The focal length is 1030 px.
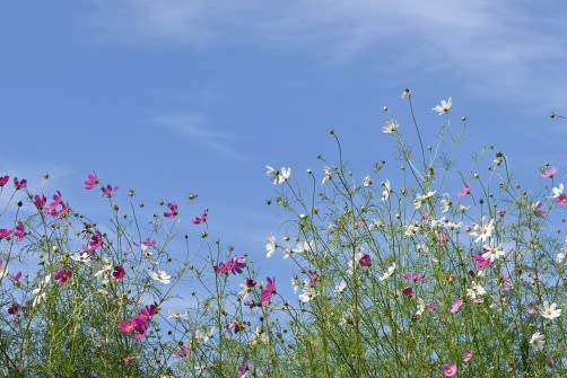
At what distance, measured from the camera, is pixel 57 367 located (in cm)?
459

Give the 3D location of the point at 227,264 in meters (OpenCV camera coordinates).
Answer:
(-0.24, 0.32, 4.35)

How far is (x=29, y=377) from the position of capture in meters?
4.59

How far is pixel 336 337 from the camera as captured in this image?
4302 mm

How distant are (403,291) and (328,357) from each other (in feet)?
2.17

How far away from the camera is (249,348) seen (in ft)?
14.9

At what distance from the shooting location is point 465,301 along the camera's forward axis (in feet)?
14.0

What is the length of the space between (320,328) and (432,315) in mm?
559

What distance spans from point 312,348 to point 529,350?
1.00m

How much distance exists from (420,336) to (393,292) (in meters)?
0.24

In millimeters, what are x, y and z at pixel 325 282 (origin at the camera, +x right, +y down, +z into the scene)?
(178, 394, 4335)

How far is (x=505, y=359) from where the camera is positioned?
4.39 metres

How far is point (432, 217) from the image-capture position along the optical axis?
4683 mm

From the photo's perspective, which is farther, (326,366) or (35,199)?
(35,199)

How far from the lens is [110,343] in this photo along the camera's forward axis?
4603 mm

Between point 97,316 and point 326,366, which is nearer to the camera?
point 326,366

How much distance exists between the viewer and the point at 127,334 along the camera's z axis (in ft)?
14.9

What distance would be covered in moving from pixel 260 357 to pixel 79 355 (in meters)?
0.81

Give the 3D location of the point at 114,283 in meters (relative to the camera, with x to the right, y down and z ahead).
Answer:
(-0.75, 0.42, 4.62)

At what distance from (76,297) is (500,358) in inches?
74.4
